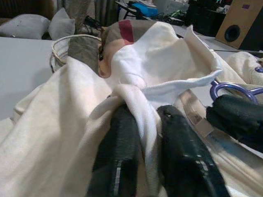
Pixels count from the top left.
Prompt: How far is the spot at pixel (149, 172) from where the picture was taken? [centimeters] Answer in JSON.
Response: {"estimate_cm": 6.7}

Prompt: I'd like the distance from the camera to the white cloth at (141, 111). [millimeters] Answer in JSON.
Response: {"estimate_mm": 74}

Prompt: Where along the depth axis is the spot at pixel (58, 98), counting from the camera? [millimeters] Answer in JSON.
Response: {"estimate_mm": 184}

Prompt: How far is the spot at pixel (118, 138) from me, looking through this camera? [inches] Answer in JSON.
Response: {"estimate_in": 2.4}

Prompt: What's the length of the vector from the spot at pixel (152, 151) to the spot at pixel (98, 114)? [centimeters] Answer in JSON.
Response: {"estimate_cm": 3.4}

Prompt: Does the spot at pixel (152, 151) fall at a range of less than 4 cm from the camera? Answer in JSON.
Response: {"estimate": false}

